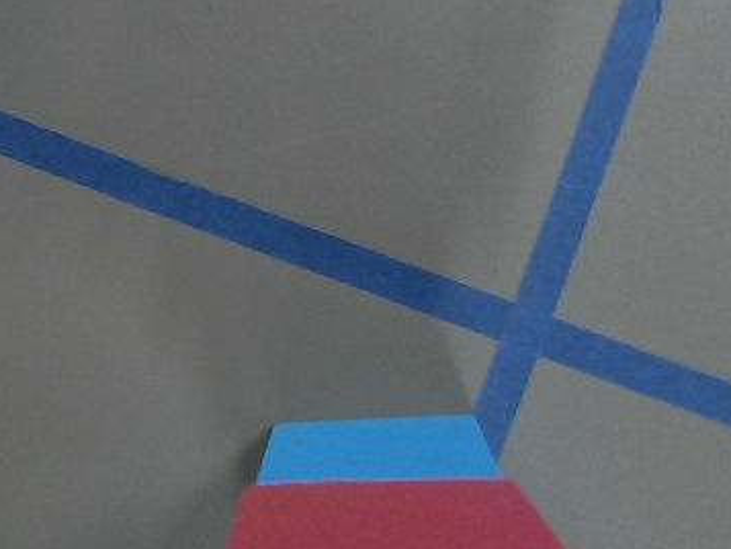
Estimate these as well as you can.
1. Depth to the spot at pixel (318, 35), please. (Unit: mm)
224 mm
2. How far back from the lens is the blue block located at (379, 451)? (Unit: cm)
21.2 cm
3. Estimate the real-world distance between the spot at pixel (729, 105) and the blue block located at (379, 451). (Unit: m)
0.116 m
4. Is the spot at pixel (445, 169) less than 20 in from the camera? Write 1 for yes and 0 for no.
1
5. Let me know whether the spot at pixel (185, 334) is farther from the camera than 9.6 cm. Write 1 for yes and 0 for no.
1
